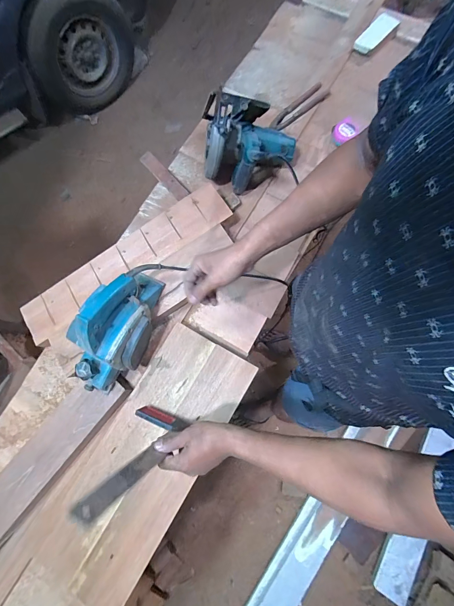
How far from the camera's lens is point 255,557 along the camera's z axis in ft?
4.12

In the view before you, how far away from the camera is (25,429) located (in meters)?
0.72

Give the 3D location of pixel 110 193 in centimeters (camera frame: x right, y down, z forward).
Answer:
(-74.6, -70.1, 190.2)

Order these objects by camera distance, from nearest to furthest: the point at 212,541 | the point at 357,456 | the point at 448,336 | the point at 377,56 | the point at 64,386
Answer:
the point at 448,336
the point at 357,456
the point at 64,386
the point at 377,56
the point at 212,541

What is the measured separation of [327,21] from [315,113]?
0.39 metres

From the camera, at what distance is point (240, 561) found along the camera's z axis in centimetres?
125.6

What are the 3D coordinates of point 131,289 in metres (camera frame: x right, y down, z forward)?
(-0.200, -0.028, 0.619)

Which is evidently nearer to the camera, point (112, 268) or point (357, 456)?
point (357, 456)

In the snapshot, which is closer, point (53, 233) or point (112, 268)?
point (112, 268)

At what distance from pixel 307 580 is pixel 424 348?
1.44 metres

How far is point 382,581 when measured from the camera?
45.13 inches

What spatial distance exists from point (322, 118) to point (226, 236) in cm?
47.8

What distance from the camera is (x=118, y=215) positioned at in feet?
6.24

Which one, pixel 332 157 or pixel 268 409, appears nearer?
pixel 332 157

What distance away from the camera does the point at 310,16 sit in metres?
0.97

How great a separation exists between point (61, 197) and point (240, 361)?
1.83 meters

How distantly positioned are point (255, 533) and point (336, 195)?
1448 mm

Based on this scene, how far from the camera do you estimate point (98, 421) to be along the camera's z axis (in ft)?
2.15

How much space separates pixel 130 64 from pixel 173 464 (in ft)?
8.31

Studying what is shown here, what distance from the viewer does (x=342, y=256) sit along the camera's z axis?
1.121 feet

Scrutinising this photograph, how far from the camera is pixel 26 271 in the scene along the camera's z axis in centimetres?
194.4

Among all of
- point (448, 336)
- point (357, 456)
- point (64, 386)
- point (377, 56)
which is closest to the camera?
point (448, 336)

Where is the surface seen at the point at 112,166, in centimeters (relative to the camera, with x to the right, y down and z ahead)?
(-75.3, -89.2, 194.4)
